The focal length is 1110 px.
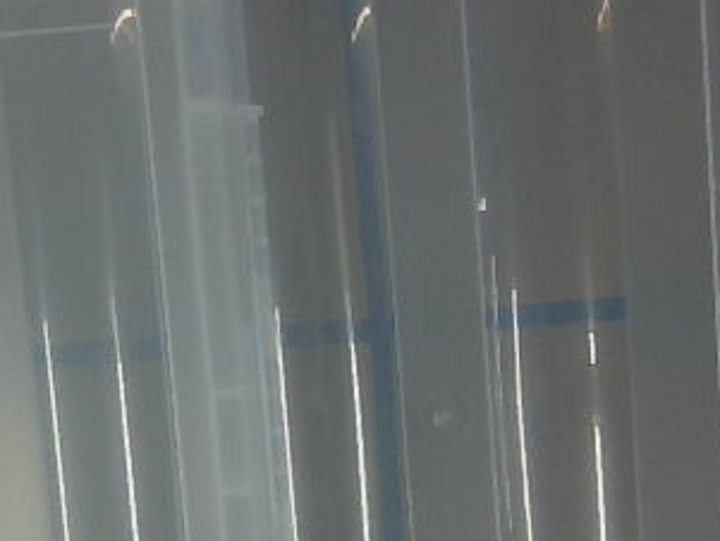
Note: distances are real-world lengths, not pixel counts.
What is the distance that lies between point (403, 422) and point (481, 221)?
0.299 feet

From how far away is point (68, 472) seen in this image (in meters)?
0.47

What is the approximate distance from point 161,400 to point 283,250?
82 millimetres

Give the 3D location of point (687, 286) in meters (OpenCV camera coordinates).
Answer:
(0.138, 0.007, 0.474)

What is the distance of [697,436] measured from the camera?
0.47 m

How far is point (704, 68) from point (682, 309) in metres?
0.10

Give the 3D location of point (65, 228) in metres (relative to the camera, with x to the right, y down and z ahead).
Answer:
(-0.123, -0.017, 0.467)

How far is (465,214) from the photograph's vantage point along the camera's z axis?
47.1 cm

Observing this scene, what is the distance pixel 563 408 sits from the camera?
1.549ft

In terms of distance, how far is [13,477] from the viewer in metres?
0.47

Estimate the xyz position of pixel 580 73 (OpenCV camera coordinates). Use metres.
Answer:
(0.091, -0.081, 0.472)

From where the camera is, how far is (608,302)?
18.61 inches

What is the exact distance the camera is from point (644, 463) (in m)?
0.47

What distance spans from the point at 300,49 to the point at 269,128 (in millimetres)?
35

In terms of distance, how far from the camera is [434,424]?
47.1cm

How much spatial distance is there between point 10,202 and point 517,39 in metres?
0.22

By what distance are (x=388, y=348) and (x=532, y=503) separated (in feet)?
0.30

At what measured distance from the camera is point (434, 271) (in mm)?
471
